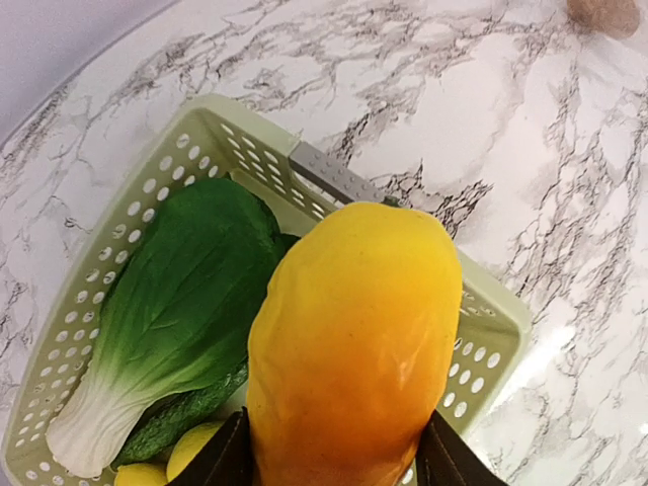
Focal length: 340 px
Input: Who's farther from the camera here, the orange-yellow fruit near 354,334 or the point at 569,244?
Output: The point at 569,244.
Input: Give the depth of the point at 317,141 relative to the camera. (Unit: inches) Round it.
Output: 9 inches.
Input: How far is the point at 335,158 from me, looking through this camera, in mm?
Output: 238 millimeters.
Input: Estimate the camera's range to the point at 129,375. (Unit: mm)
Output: 158 millimeters.
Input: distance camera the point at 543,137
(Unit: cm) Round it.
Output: 24 centimeters.
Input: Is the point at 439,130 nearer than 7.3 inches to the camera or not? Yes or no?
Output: No.
